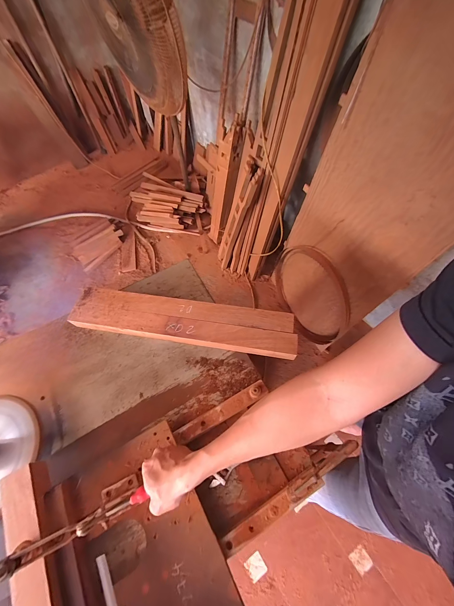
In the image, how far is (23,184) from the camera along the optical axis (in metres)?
2.11

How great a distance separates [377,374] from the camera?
268 millimetres

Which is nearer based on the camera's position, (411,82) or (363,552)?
(411,82)

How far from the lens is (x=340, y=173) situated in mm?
945

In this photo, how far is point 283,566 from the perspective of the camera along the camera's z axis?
1016mm

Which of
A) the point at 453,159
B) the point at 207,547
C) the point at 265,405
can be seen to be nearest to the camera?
the point at 265,405

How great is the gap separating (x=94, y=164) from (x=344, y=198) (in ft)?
7.57

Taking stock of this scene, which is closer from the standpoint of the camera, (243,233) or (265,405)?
(265,405)

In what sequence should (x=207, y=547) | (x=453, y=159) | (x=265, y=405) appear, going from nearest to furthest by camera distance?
(x=265, y=405) < (x=207, y=547) < (x=453, y=159)

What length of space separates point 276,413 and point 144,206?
1904 mm

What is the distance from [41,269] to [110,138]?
136.3 cm

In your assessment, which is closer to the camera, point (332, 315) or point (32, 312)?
point (332, 315)

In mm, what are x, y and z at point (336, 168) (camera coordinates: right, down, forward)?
(425, -523, 952)

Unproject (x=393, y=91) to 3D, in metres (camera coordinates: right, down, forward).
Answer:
(0.473, -0.598, 0.692)

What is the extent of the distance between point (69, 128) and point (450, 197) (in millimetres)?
2635

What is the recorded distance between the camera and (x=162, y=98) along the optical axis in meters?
1.27

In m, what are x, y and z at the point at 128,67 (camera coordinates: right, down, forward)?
(-0.474, -1.137, 1.178)

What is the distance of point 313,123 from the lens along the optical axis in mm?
1039

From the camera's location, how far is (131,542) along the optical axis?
489 mm

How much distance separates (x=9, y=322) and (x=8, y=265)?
0.53m

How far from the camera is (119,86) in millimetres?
2039

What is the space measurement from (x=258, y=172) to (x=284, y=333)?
86.3 cm

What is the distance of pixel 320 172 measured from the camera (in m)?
1.01
